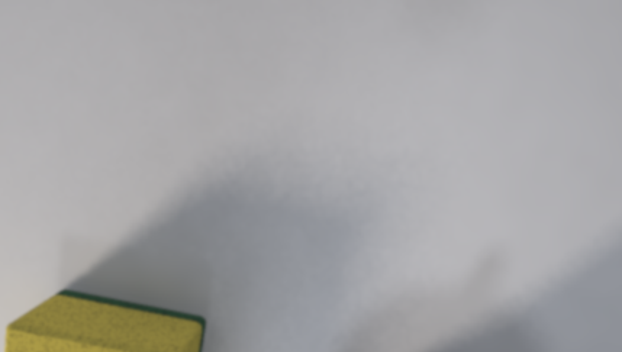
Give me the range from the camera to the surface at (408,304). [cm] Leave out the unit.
23.9

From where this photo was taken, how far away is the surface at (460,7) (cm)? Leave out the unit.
22.0

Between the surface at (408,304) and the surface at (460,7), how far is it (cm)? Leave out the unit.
12.4

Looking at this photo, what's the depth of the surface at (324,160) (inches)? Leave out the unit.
9.2

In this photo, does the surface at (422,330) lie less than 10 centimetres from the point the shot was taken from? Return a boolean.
False

